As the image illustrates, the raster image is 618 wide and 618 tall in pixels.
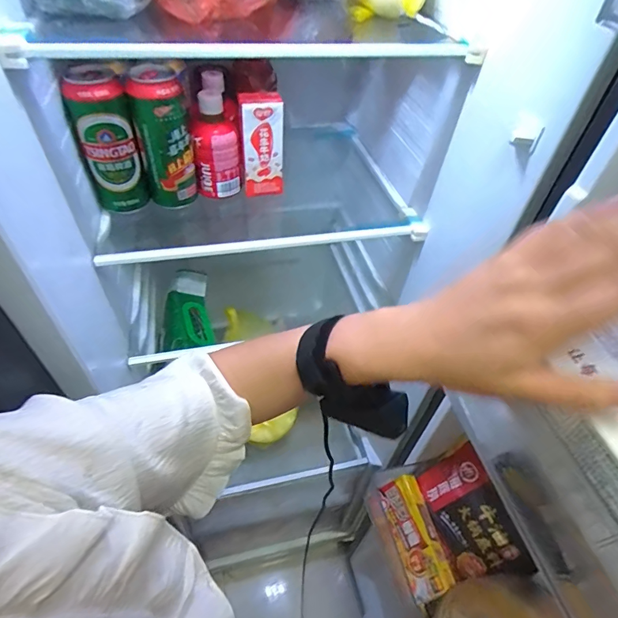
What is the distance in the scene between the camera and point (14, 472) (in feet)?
0.63

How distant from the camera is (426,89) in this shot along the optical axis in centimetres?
52.9

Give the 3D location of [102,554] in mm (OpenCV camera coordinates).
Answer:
(-103, 122, 203)

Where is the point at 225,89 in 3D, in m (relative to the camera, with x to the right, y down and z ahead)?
(-0.130, -0.342, 0.633)

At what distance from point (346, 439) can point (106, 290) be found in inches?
25.41

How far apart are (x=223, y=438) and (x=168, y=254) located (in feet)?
0.90

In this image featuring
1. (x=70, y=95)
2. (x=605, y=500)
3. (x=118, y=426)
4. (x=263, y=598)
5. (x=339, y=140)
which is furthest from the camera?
(x=263, y=598)

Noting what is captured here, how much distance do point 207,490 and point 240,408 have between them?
0.328 feet

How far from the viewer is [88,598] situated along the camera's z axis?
19.4 cm

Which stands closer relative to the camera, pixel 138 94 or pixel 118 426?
pixel 118 426

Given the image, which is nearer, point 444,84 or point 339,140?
point 444,84

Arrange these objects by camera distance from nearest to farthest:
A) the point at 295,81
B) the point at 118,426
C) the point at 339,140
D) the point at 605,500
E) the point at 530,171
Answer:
the point at 605,500
the point at 118,426
the point at 530,171
the point at 295,81
the point at 339,140

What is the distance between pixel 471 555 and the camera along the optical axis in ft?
1.71

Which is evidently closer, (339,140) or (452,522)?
(452,522)

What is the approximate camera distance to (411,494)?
57.7 centimetres

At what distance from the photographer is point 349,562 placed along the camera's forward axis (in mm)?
1224

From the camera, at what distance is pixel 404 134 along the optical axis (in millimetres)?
597

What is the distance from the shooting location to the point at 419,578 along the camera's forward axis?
523 mm

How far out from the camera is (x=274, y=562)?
1.27 meters

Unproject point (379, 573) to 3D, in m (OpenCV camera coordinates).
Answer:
(0.197, 0.745, 1.147)

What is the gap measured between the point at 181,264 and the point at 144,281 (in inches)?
3.00

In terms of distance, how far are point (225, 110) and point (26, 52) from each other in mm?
275

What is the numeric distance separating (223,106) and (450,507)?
0.63 m
